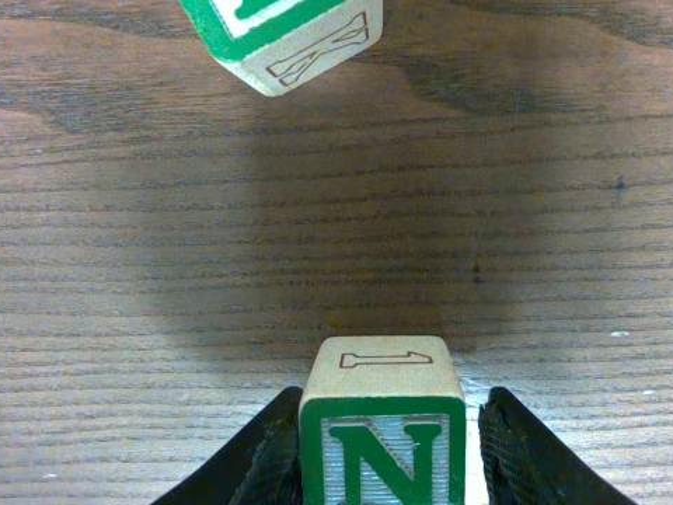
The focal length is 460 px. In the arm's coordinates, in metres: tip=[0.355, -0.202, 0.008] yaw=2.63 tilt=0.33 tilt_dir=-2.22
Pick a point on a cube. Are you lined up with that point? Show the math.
Cube: at (382, 404)
Where the gripper would land: (385, 414)
Error right in the image ≈ -0.002 m
Error up in the image ≈ 0.012 m
Image right, in the arm's axes = (cos(yaw), sin(yaw)) = (cos(2.63), sin(2.63)) = (-0.872, 0.490)
Image up, in the arm's axes = (-sin(yaw), cos(yaw)) = (-0.490, -0.872)
Move = error right × image right + error up × image up = -0.002 × (-0.872, 0.490) + 0.012 × (-0.490, -0.872) = (-0.004, -0.011) m
Goal = tip + move = (0.355, -0.202) + (-0.004, -0.011) = (0.351, -0.213) m
Length of the move = √((-0.004)² + (-0.011)²) = 0.012 m
Lined up (within 0.02 m)? 0.012 < 0.02, so yes
